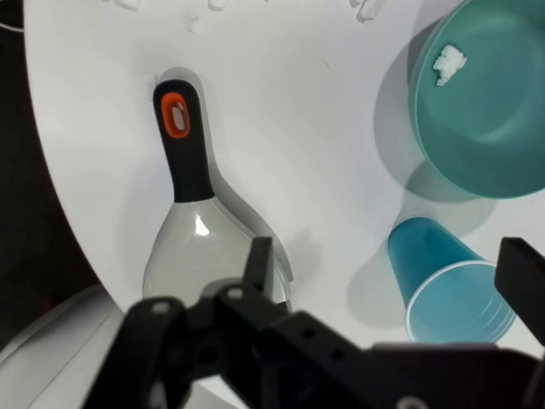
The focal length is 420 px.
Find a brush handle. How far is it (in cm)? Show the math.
Location: (177, 105)
Edge pixels: (172, 79), (196, 201)
Size in the image = √((196 - 172)² + (201 - 79)²) = 124 px
True size ≈ 10.3 cm
Depth = focal length × true size / size in the image = 420 × 10.3 / 124 = 34.9 cm
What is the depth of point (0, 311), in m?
1.225
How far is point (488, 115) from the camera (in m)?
0.393
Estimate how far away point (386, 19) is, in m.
0.356
